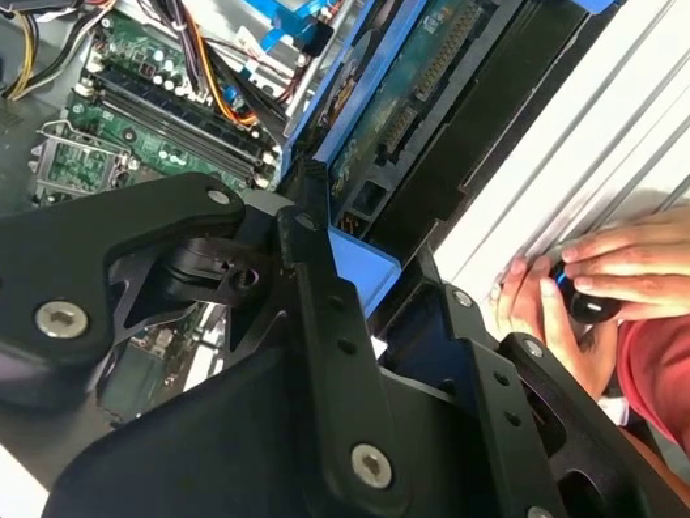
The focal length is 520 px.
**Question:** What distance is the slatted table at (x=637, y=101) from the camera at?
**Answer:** About 418 millimetres from the camera.

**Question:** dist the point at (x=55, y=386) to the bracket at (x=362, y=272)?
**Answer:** They're about 77 millimetres apart.

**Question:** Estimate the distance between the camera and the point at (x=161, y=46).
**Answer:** Around 370 millimetres.

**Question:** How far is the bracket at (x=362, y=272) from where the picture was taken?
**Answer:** It's 126 millimetres away.

